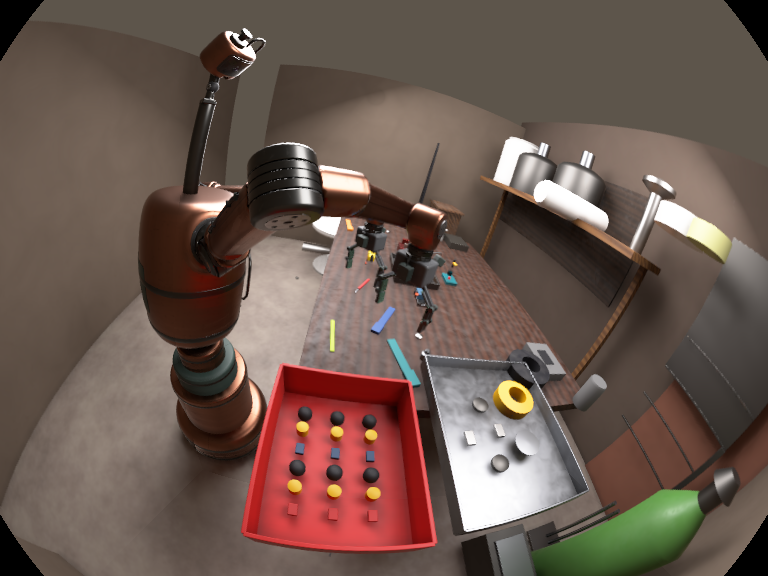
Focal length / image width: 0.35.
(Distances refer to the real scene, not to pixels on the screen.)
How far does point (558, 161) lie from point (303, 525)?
3.325m

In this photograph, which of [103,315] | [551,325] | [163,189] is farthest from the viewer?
[551,325]

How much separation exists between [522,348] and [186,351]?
1.521 metres

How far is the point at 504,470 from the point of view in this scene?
0.601 m

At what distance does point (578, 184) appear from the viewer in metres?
1.545

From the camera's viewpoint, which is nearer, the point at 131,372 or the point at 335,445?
the point at 335,445

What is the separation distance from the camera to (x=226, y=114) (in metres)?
2.489

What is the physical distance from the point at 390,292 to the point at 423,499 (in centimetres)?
104.3

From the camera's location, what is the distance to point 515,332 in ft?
4.405

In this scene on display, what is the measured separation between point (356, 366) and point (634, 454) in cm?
192.5

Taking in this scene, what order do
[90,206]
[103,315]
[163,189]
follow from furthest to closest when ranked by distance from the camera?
[103,315] > [90,206] > [163,189]

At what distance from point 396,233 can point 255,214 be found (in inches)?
80.42

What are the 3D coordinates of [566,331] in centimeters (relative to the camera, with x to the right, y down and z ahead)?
(161.0, 38.4, 197.2)

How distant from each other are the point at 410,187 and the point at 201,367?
304.7cm

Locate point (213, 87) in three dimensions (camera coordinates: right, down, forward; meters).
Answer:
(-0.475, -0.559, 0.493)

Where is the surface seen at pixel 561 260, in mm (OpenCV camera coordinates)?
(1673, -259, 2143)

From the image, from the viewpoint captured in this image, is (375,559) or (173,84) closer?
(375,559)

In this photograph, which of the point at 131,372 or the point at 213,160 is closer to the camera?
the point at 131,372

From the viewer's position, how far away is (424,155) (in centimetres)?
302.3

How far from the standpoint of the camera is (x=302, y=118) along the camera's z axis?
105.66 inches

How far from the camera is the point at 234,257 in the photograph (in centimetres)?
50.0

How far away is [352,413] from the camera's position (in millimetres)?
726

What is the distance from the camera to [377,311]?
1.222 metres
